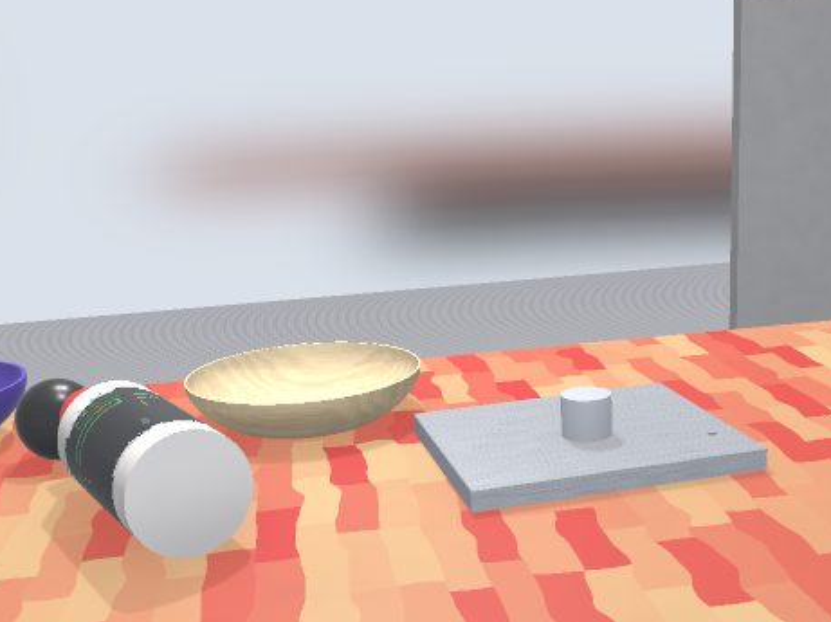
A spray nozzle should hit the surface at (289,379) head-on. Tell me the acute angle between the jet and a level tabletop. 51°
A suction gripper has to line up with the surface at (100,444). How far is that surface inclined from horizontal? 55°
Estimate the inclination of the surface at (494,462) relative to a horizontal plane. 0°
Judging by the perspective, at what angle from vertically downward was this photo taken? 78°
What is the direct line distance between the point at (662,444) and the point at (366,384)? 21.6 centimetres
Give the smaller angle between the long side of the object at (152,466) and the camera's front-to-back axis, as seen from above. 30°
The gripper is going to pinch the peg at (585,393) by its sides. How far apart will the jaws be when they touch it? 2.5 centimetres
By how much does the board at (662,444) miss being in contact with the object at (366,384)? 1.5 centimetres
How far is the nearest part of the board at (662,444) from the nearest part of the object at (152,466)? 9.3 centimetres
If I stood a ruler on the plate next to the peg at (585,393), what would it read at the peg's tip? 2.1 centimetres
